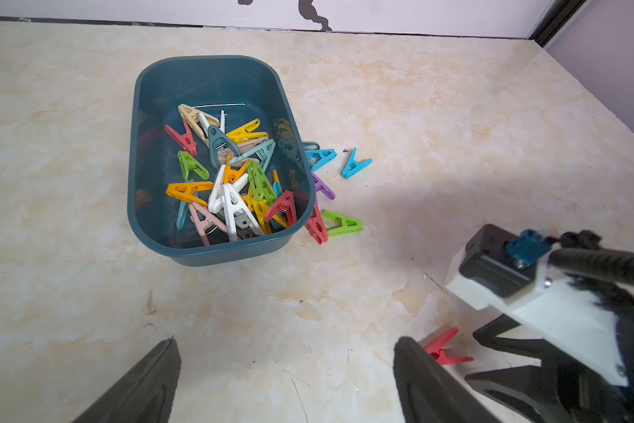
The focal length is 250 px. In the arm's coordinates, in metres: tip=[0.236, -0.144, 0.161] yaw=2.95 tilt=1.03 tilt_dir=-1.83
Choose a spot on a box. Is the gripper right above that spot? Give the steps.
Box: at (149, 158)
Going straight down, the gripper lands at: (262, 372)
Gap right in the picture ≈ -0.126 m
Gap up in the picture ≈ 0.177 m
Picture right, in the arm's axes = (cos(yaw), sin(yaw)) = (cos(2.95), sin(2.95)) = (-0.982, 0.190)
Picture up, in the arm's axes = (-sin(yaw), cos(yaw)) = (-0.190, -0.982)
Move = gap right * picture right + gap up * picture up = -0.126 * (-0.982, 0.190) + 0.177 * (-0.190, -0.982) = (0.090, -0.198) m
New position = tip + move = (0.236, -0.144) + (0.090, -0.198) = (0.326, -0.342) m
Length of the move = sqrt(0.090^2 + (-0.198)^2) = 0.217 m
Lined up (within 0.02 m)? 0.217 >= 0.02, so no
